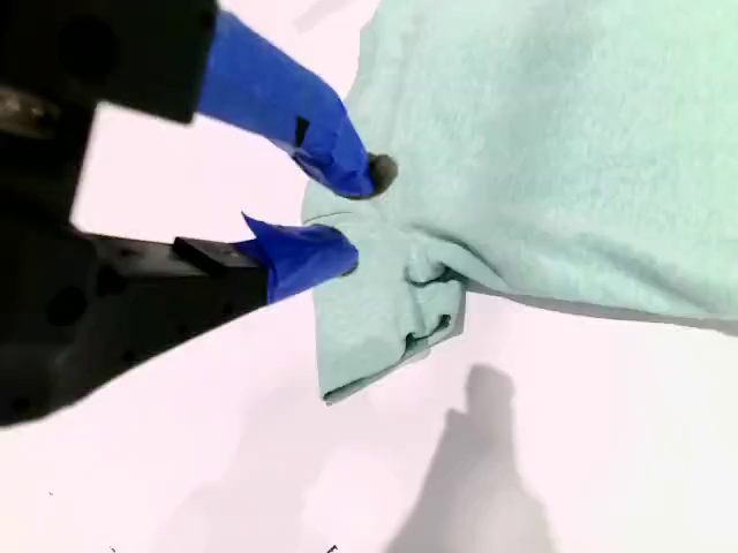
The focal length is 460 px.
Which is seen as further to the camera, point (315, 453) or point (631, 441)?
point (315, 453)

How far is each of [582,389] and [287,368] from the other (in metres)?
0.110

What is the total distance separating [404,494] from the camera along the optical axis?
5.12 inches

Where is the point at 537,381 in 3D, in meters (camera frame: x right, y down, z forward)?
(0.043, 0.026, 0.118)

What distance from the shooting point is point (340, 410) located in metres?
0.156

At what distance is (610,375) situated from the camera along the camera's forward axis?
0.108 meters

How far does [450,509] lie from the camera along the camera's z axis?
0.120m

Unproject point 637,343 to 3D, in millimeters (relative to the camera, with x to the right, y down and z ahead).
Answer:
(62, 14, 106)

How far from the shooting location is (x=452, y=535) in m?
0.118

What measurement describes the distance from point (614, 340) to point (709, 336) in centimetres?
1.9

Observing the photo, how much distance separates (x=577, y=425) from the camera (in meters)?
0.108

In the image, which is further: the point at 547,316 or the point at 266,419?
the point at 266,419

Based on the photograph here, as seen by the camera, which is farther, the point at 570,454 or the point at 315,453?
the point at 315,453

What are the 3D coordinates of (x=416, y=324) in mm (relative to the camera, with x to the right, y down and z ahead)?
(13, 13, 138)

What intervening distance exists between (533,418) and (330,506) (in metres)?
0.072

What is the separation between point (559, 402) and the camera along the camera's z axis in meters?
0.113

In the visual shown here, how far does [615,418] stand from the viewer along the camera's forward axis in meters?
0.104

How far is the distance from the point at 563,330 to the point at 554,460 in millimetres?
32

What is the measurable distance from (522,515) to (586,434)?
0.98 inches

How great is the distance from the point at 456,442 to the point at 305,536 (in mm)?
61

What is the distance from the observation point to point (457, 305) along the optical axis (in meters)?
0.135
